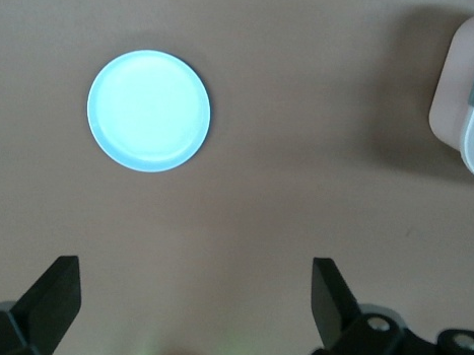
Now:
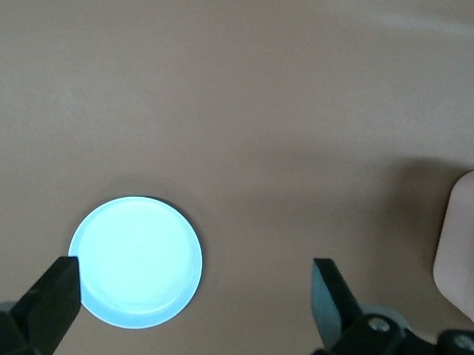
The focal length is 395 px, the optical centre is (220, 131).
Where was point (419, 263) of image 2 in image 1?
[417, 109]
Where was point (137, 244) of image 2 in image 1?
[149, 98]
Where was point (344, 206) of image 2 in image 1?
[345, 56]
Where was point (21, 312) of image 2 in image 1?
on the gripper
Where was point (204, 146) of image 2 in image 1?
[207, 0]
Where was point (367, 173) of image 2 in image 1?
[370, 23]
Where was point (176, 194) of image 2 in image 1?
[182, 49]
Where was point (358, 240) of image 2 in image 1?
[358, 89]
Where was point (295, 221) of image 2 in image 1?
[298, 72]
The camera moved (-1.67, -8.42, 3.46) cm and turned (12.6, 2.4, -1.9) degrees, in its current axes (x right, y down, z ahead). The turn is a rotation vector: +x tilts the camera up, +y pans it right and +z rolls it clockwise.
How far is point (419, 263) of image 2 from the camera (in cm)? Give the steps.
In image 1: (417, 109)
Lens distortion: small
With the camera's turn undone = (417, 109) rotated by (-12.6, -2.4, 1.9) degrees = (398, 202)
Parallax in y = 202 - 263 = -61 px
Pixels from centre = 202 - 131 = 71 px
Depth = (focal length * move down - pixels from centre * move ahead) / parallax = (395 * (-8.42) - 71 * 3.46) / (-61) = (-3325.9 - 245.66) / (-61) = -3571.56 / (-61) = 58.6 cm
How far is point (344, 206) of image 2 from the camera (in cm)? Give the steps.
In image 1: (345, 56)
Lens distortion: small
With the camera's turn undone = (345, 56) rotated by (-12.6, -2.4, 1.9) degrees = (326, 148)
Parallax in y = 148 - 206 = -58 px
Pixels from centre = 148 - 131 = 17 px
Depth = (focal length * move down - pixels from centre * move ahead) / parallax = (395 * (-8.42) - 17 * 3.46) / (-58) = (-3325.9 - 58.82) / (-58) = -3384.72 / (-58) = 58.4 cm
